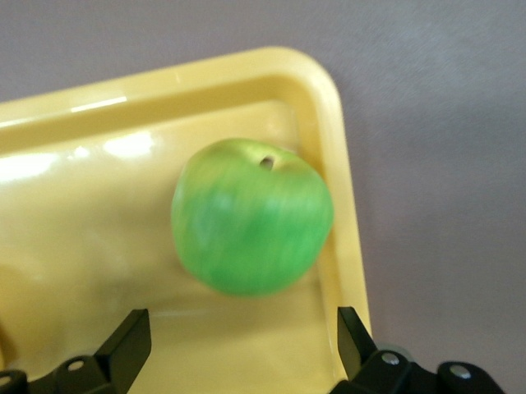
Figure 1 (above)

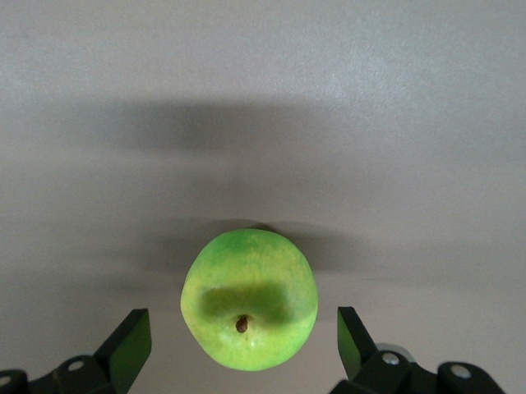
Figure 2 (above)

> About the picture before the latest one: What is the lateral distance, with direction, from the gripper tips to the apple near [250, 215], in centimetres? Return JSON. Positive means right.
{"right_cm": 0.4}
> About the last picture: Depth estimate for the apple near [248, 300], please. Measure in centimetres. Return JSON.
{"answer_cm": 16.6}
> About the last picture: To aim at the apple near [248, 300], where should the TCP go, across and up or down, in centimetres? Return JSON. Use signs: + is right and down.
{"right_cm": 0.2, "down_cm": -0.6}
